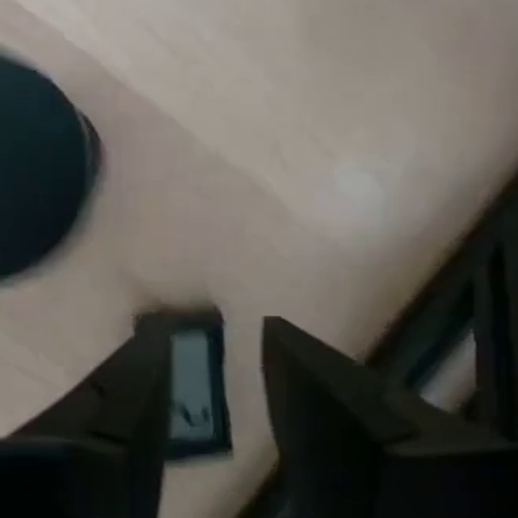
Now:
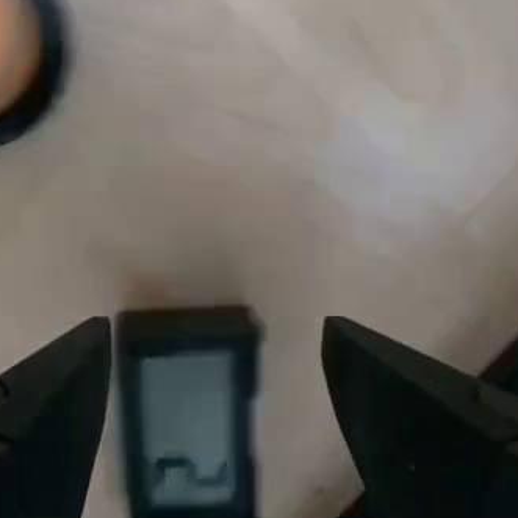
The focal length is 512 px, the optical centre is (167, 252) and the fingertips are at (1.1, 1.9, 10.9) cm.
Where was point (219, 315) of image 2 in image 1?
[196, 310]
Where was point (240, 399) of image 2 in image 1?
[214, 366]
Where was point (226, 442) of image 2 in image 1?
[207, 395]
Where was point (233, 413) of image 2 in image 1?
[211, 376]
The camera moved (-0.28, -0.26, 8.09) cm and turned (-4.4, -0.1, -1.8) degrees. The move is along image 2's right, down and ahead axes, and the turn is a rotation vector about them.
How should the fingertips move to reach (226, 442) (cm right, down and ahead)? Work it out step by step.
In image 1: (207, 395)
Lens distortion: small
Without the rotation = (207, 395) rotated by (4.4, 0.1, 1.8) degrees = (203, 355)
Disparity in y = 355 − 442 = -87 px
Pixels from centre = 355 − 252 = 103 px
Depth = (focal length × move down − pixels from centre × move ahead) ÷ disparity = (512 × (-0.26) − 103 × 8.09) ÷ (-87) = (-133.12 − 833.27) ÷ (-87) = -966.39 ÷ (-87) = 11.1 cm
Right of the camera = (x − centre x) × depth ÷ focal length = (226 − 167) × 11.1 ÷ 512 = 1.3 cm
Down from the camera = (y − centre y) × depth ÷ focal length = (442 − 252) × 11.1 ÷ 512 = 4.1 cm
From the fingertips = (right, down, depth) − fingertips = (1.3, 4.1, 11.1) − (1.1, 1.9, 10.9) = (0.2, 2.2, 0.2) cm
Between the fingers? no
